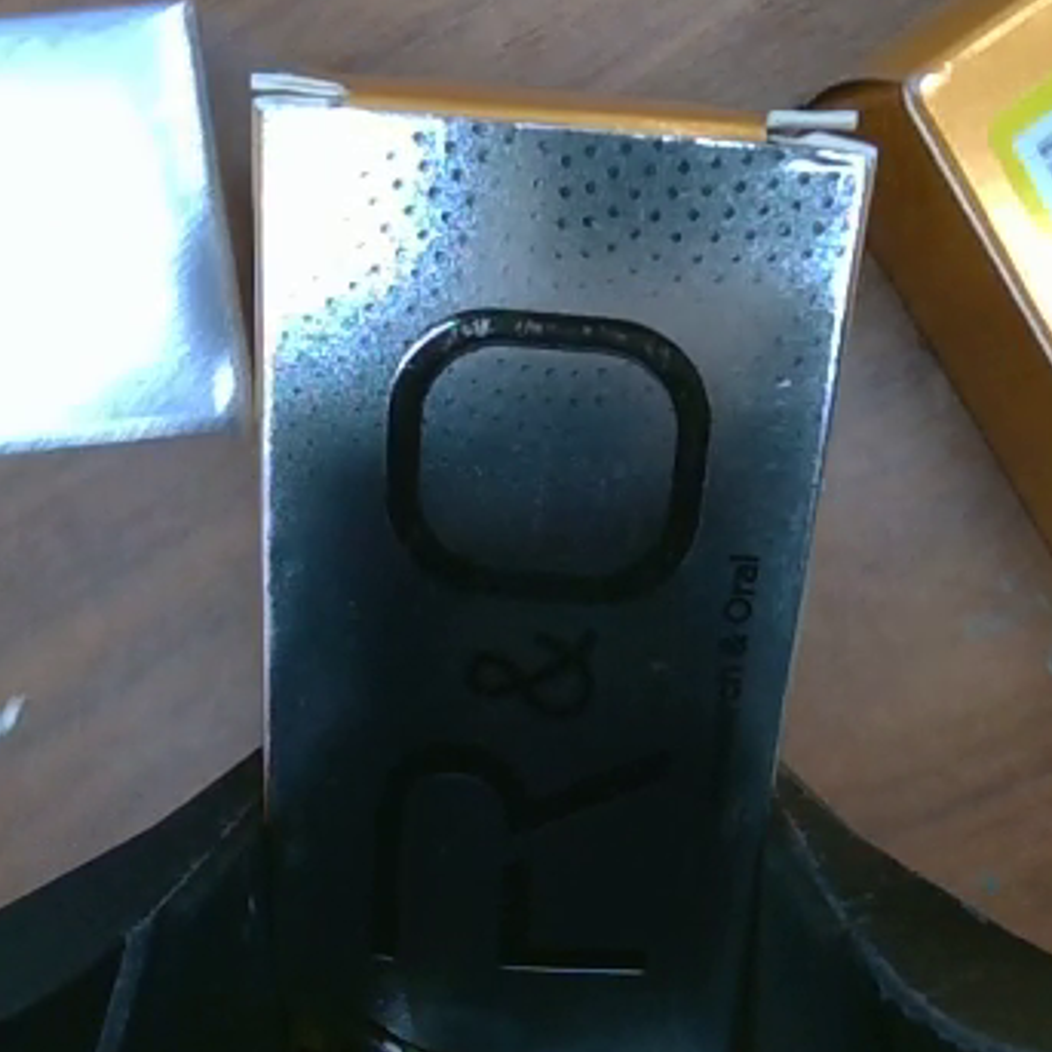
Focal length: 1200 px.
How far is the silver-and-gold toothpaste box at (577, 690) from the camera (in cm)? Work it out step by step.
Physical size ≈ 4.3 cm
Edge pixels: (268, 680), (779, 698)
Apparent size = √((779 - 268)² + (698 - 680)²) = 511 px
Distance = focal length · physical size / apparent size = 1200 · 4.3 / 511 = 10.1 cm
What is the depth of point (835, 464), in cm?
16.2
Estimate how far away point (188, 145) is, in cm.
10.5
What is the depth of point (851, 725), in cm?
17.3
